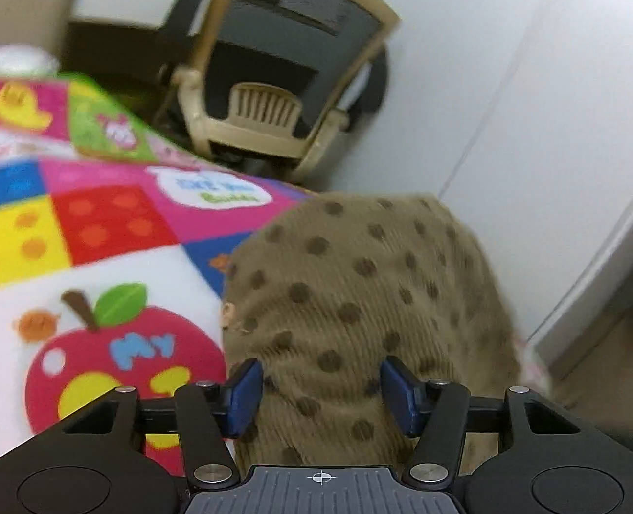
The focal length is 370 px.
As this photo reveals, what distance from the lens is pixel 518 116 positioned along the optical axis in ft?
2.191

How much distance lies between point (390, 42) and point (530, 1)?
481 millimetres

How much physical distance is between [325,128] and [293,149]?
12.0 centimetres

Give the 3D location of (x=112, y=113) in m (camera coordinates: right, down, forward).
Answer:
(-0.411, -0.294, 0.624)

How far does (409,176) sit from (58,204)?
33.13 inches

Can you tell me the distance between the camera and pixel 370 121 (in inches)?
41.96

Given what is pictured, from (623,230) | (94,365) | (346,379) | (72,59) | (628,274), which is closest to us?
(346,379)

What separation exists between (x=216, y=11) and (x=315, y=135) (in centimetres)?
45.5

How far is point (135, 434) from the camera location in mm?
73

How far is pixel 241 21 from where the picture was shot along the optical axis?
73.2cm

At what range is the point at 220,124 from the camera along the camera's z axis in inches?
33.32

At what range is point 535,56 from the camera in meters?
0.610

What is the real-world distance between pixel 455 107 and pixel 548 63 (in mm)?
273

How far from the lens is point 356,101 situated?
102.7 cm

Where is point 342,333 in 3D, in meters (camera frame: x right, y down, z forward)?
(0.010, 0.030, 0.145)

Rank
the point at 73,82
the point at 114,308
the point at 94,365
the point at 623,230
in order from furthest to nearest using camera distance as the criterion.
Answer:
the point at 73,82 → the point at 623,230 → the point at 114,308 → the point at 94,365

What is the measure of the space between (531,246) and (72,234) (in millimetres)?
741

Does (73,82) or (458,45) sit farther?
(458,45)

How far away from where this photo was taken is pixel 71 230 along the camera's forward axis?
0.242 metres

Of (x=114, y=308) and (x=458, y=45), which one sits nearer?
(x=114, y=308)

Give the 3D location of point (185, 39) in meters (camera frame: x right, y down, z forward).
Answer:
(-0.288, -0.482, 0.674)

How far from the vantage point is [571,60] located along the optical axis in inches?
21.22

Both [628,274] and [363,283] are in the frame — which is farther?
[628,274]
